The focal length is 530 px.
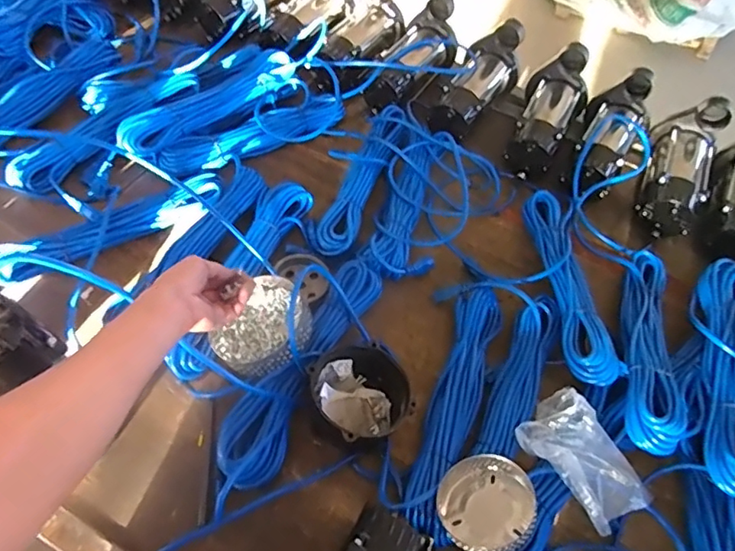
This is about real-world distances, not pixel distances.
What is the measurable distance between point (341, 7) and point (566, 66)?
51.2 centimetres

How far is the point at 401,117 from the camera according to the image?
102.7 centimetres

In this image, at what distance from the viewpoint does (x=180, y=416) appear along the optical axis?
2.335 feet

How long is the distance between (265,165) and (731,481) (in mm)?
849

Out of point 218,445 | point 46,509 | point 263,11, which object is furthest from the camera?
point 263,11

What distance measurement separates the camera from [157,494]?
25.85 inches

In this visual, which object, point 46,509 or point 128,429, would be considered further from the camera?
point 128,429

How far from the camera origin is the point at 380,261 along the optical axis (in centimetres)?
82.8

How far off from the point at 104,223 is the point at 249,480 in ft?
1.48

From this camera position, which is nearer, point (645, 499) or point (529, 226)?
point (645, 499)

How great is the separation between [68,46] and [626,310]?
1.18 metres

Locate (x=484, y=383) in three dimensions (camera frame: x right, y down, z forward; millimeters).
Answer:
(166, 153, 755)

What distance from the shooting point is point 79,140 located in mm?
920

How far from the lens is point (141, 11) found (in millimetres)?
1248

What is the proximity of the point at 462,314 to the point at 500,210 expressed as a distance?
0.880 ft

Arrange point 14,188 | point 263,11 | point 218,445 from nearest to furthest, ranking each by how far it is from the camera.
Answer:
point 218,445 → point 14,188 → point 263,11

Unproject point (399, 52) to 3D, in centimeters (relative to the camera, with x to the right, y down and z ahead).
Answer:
(6.4, -45.3, 108.3)

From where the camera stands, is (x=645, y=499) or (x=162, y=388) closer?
(x=645, y=499)

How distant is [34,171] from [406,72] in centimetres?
68.4

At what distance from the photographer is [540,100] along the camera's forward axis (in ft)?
3.48

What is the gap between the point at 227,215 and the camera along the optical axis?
0.86 metres

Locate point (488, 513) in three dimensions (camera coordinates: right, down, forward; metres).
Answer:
(0.139, 0.274, 0.614)

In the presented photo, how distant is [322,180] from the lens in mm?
1000
